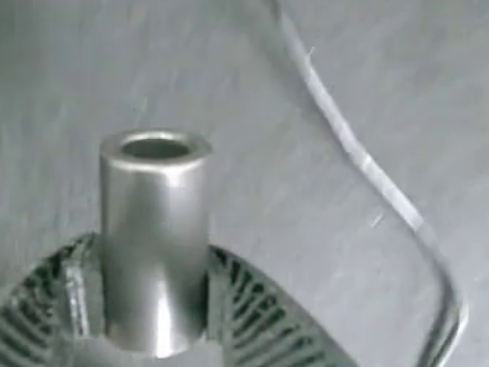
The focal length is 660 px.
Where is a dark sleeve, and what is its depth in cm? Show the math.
Location: (157, 206)
Edge pixels: (149, 355), (156, 130)
Size in the image = √((156 - 149)² + (355 - 130)²) = 225 px
Actual size ≈ 4.1 cm
Distance from the camera = focal length · actual size / size in the image = 660 · 4.1 / 225 = 12.0 cm
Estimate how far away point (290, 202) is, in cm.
21.8
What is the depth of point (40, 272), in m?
0.115
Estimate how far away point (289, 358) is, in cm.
9.5
